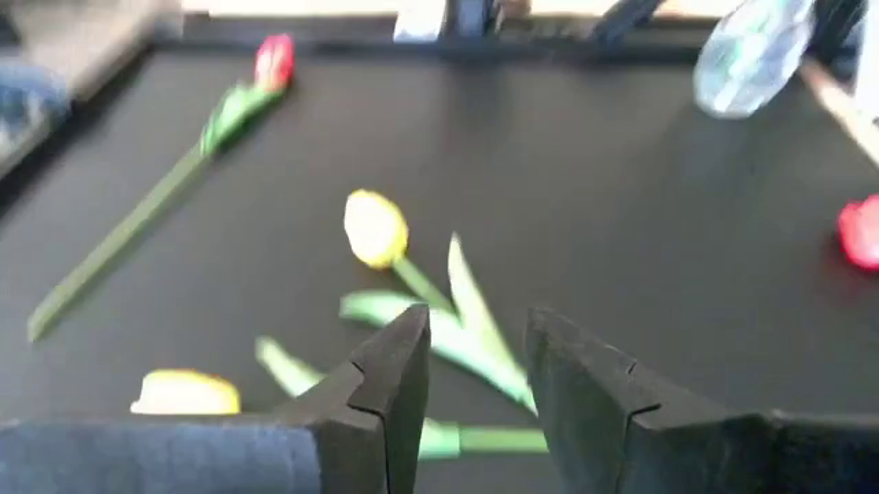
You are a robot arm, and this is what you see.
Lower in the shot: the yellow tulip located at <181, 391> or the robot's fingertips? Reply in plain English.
In the shot, the yellow tulip located at <181, 391> appears lower than the robot's fingertips.
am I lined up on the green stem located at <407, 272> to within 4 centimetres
no
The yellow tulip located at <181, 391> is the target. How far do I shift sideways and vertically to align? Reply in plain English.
13.5 centimetres left and 8.0 centimetres down, then it's aligned.
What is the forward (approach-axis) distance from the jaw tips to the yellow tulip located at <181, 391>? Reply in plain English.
7.8 centimetres along the approach axis.
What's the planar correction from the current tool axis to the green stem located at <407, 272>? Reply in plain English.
The alignment correction needed for the green stem located at <407, 272> in the end effector's frame is 3.3 centimetres left and 5.5 centimetres down.
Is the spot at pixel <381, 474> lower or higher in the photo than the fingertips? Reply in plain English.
In the photo, the spot at pixel <381, 474> appears lower than the fingertips.
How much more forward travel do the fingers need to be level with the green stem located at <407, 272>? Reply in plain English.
It's 16.7 centimetres.
